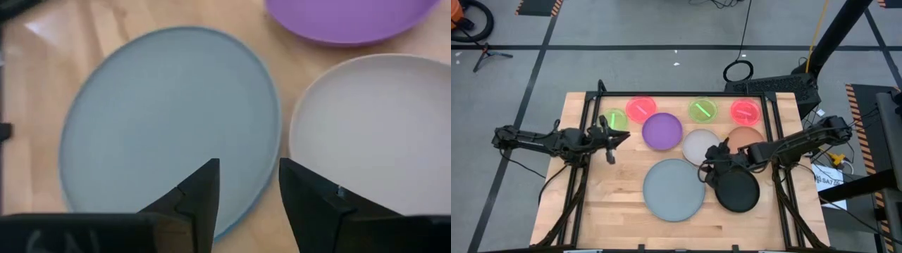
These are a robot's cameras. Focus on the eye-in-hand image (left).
[INFO] range to the grey plate @ (169, 120) from gripper tips (millimeters): 186
[INFO] gripper tip distance to the white plate @ (373, 126) (millimeters): 182
